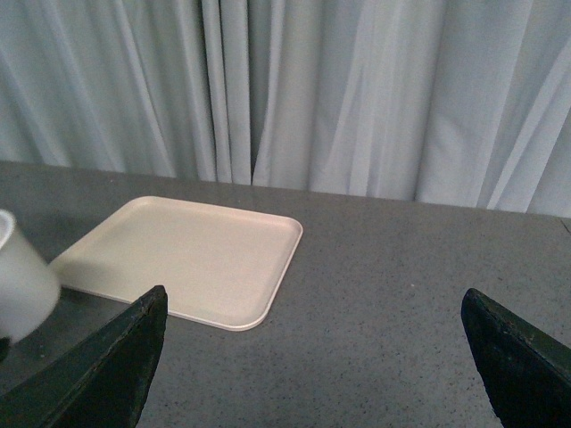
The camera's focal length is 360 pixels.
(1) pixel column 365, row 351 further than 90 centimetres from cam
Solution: no
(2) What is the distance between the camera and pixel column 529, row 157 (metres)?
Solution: Approximately 0.519 metres.
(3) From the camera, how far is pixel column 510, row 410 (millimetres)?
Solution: It's about 81 millimetres away.
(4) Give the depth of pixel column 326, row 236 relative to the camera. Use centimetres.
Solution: The camera is 53.8 centimetres from pixel column 326, row 236.
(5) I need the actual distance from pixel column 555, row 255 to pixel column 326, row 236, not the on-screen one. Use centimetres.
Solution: Roughly 32.0 centimetres.
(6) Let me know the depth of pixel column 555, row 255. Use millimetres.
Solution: About 494 millimetres.
